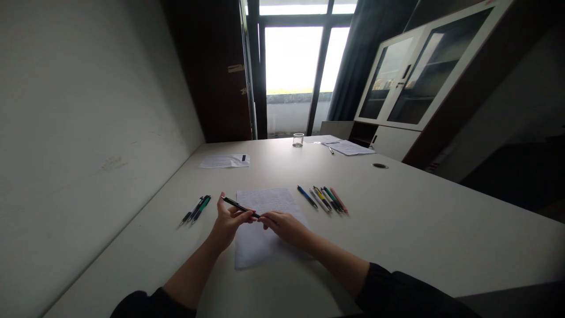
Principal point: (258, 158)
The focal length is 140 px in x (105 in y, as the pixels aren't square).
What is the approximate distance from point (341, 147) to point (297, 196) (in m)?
0.660

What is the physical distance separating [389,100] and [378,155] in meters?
1.192

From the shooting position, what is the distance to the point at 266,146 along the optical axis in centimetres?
109.8

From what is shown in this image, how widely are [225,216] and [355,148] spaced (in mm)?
965

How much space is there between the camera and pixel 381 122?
1.564 m

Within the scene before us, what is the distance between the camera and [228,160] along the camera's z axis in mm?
844

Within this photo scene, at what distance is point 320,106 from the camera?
7.464 feet

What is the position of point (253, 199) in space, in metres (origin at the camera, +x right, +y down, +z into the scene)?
(-0.018, 0.203, 0.509)

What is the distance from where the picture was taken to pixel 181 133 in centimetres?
85.5

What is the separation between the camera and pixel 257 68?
1645 millimetres

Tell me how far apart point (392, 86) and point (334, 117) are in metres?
0.774

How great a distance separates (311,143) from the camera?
1070mm

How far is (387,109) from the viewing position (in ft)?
4.897

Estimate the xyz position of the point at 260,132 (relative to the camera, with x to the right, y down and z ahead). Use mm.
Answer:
(38, -539, 2192)

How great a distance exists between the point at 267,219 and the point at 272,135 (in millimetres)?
3227

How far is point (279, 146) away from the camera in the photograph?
1090 millimetres

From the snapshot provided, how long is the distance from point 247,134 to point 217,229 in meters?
1.253

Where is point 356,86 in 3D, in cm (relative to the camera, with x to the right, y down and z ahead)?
(126.8, -122.1, 176.4)
